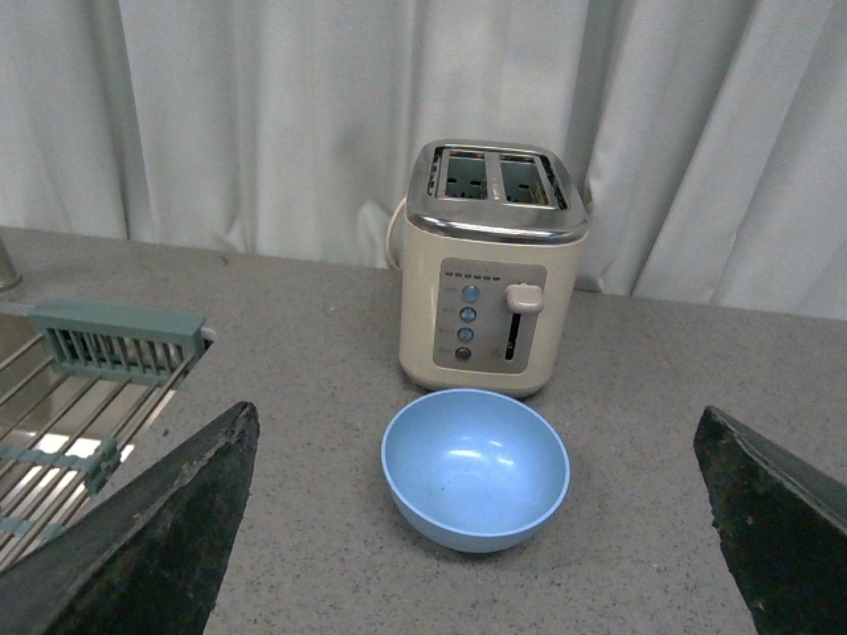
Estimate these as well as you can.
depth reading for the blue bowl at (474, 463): 432 millimeters
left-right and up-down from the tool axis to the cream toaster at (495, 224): Right: 46 millimeters and down: 69 millimeters
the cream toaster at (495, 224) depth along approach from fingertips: 311 millimeters
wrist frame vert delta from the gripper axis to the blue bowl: Down: 247 millimeters
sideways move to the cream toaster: Right: 46 millimeters
